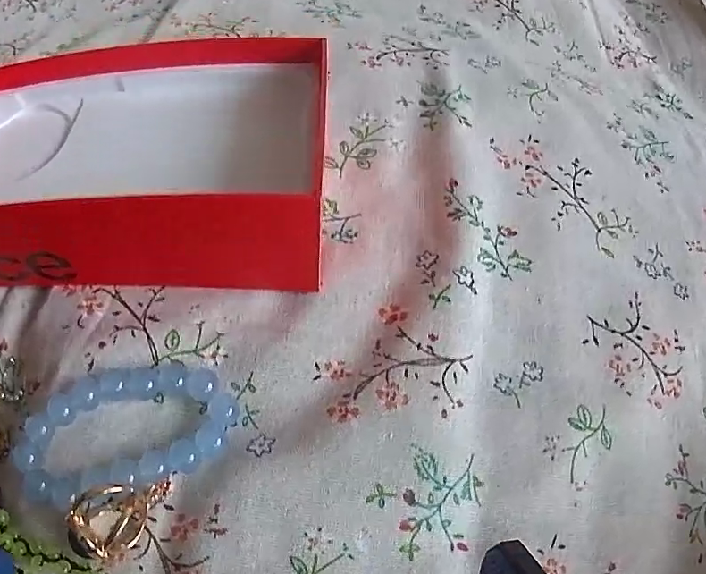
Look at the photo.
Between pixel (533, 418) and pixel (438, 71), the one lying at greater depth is pixel (438, 71).
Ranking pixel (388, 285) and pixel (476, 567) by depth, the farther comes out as pixel (388, 285).
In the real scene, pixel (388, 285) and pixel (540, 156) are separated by 12.2cm, point to point.
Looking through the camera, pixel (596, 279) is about 23.8cm away.
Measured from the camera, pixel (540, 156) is 27.5cm away.
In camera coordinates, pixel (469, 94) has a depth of 29.0cm.
